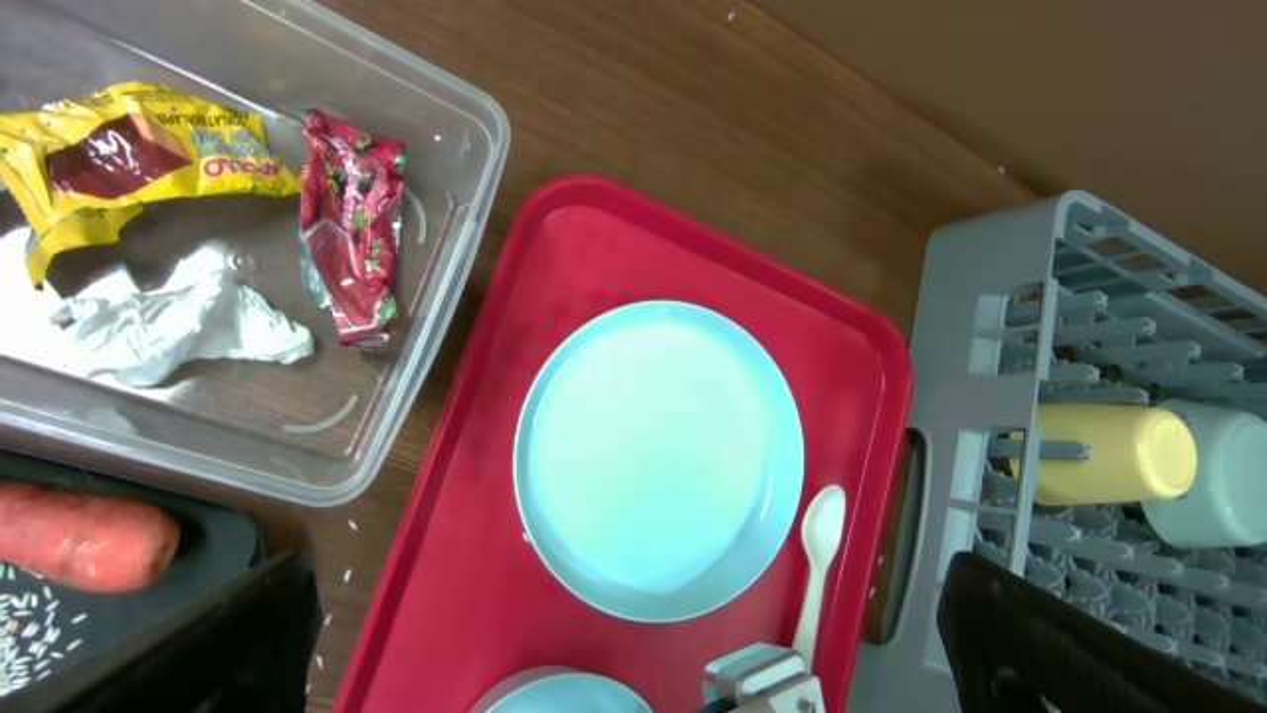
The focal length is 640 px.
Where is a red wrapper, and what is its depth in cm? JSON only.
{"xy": [353, 171], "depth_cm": 32.9}
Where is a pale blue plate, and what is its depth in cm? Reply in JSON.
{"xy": [658, 438], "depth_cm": 39.4}
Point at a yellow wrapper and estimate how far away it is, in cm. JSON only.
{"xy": [133, 145], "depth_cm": 26.9}
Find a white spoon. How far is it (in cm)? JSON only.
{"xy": [824, 515], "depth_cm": 42.4}
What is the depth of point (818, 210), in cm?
46.5
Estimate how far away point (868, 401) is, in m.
0.461
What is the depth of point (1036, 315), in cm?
40.6
